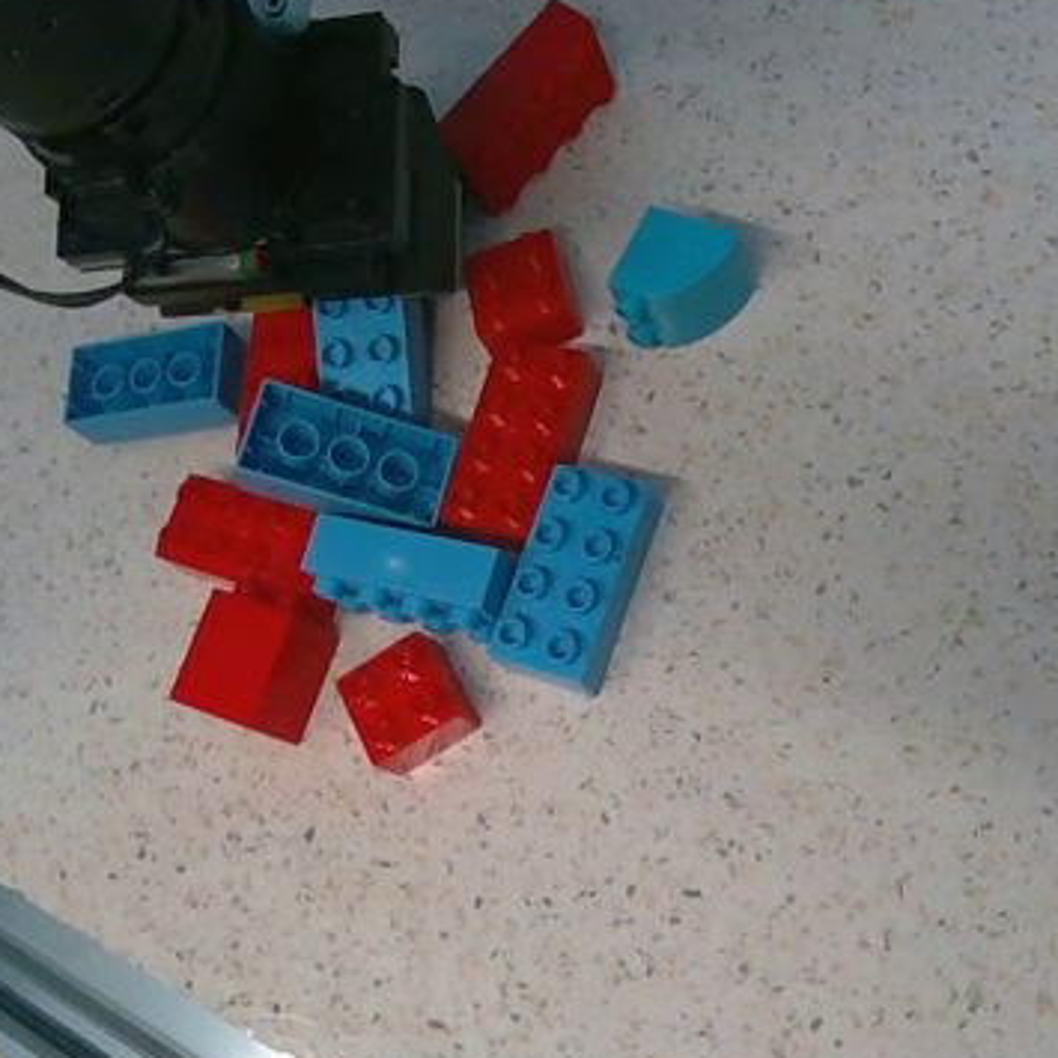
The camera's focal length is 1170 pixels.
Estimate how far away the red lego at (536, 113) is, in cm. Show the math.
Actual size ≈ 3.5 cm
Edges: (487, 68), (566, 141)
Apparent size = √((566 - 487)² + (141 - 68)²) = 108 px
Depth = focal length · actual size / apparent size = 1170 · 3.5 / 108 = 37.9 cm
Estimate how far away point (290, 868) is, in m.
0.371
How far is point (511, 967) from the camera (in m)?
0.342
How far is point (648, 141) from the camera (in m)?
0.401
